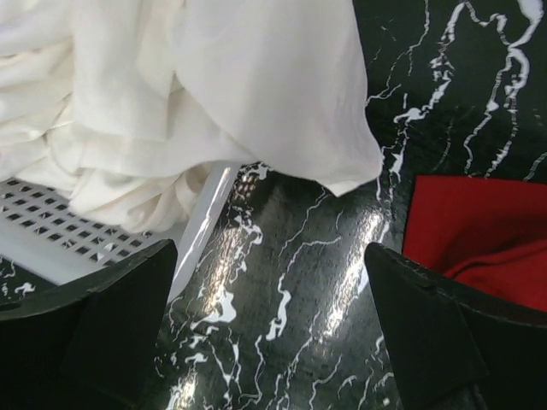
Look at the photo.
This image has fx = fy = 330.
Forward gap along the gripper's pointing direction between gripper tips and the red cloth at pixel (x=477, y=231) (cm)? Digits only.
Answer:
7.4
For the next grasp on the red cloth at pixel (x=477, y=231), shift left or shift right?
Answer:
right
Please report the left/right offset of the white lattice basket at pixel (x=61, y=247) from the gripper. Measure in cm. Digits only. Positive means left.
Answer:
13.4
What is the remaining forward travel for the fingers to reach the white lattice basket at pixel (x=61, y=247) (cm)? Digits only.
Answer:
3.4
